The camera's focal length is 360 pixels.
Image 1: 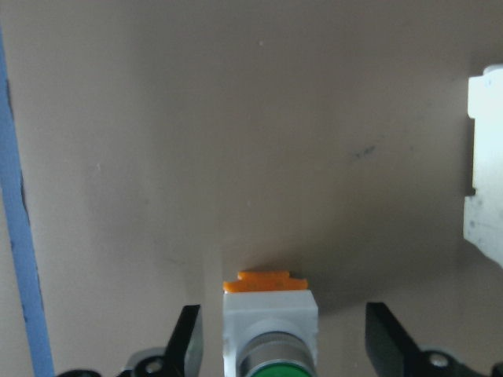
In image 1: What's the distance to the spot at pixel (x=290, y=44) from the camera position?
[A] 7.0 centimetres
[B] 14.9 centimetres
B
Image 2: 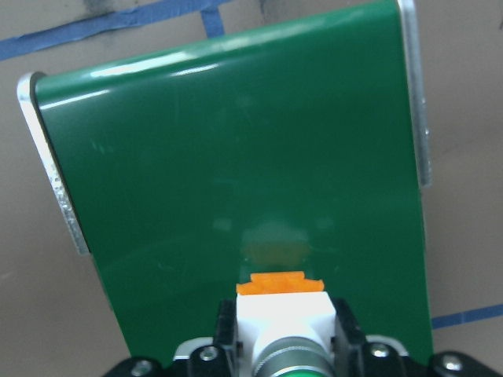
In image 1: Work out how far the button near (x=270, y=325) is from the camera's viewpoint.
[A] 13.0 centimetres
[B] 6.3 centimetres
A
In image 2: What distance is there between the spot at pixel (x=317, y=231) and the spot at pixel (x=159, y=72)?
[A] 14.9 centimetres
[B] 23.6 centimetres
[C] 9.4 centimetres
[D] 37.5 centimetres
C
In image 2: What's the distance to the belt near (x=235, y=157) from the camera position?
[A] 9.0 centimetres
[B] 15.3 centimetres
B
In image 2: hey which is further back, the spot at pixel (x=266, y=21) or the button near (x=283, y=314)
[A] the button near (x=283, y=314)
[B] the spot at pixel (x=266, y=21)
B
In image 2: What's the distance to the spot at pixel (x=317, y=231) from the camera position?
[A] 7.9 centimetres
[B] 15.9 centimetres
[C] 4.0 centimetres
B
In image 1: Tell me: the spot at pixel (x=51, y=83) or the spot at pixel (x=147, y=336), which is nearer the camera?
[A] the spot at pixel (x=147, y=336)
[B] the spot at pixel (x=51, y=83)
B
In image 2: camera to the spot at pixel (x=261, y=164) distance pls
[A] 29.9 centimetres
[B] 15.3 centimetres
B
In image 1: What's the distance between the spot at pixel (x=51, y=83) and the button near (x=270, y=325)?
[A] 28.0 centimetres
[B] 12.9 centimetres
B
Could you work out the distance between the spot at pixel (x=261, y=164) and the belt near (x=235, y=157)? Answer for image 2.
1.1 centimetres
